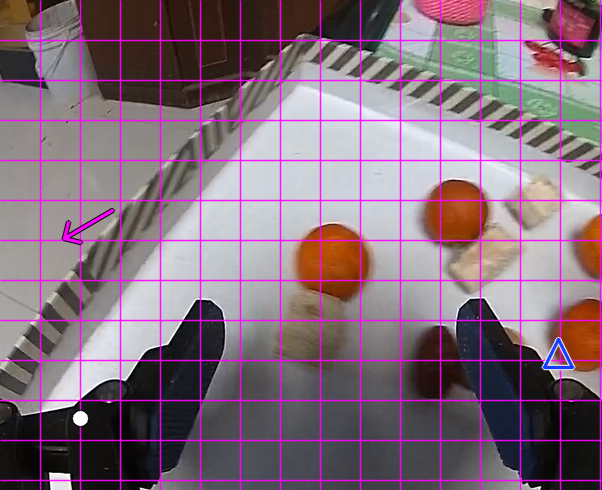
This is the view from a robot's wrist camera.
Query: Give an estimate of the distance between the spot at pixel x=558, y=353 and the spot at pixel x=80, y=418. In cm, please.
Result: about 17.3 centimetres
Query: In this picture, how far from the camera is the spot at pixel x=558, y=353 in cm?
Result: about 15.3 centimetres
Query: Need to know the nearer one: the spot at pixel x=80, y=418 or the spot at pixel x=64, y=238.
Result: the spot at pixel x=80, y=418
